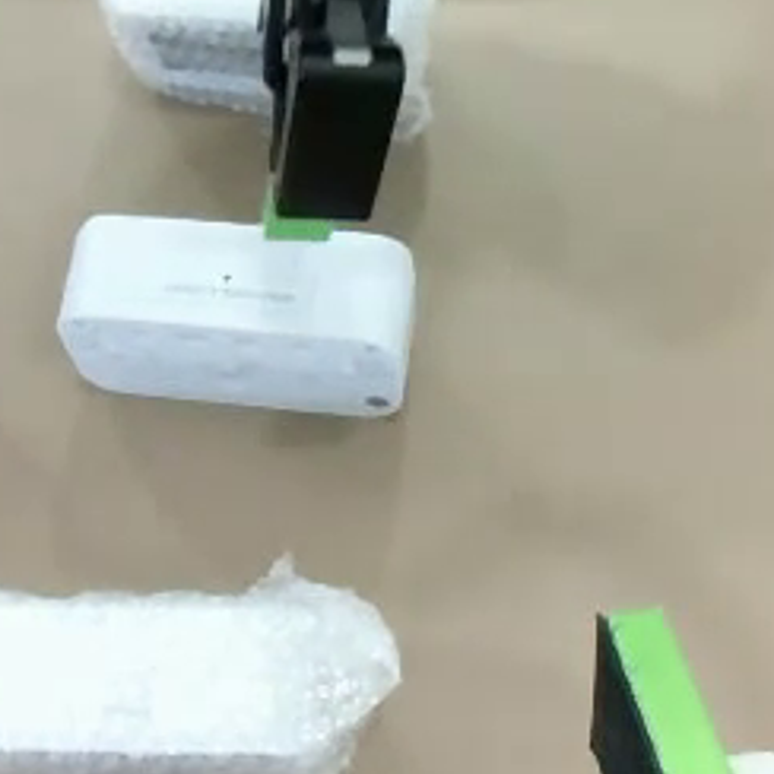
Input: Along its longest axis, how long is the bare clock located at x=233, y=315?
Output: Around 131 mm, longest side.
Input: If you measured from the camera, would the bare clock located at x=233, y=315 or the wrapped clock located at x=134, y=680 be closer?
Output: The wrapped clock is in front.
